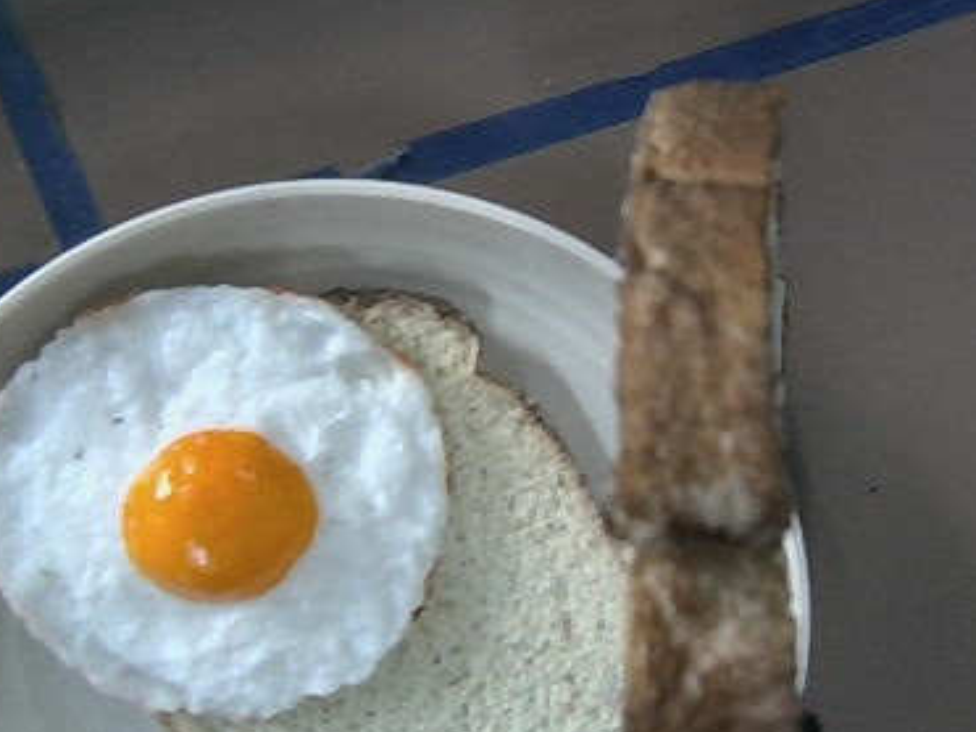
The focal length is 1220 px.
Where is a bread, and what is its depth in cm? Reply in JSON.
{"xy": [706, 504], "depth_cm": 11.4}
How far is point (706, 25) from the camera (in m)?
0.28
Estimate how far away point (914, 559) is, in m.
0.31
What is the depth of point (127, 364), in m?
0.24
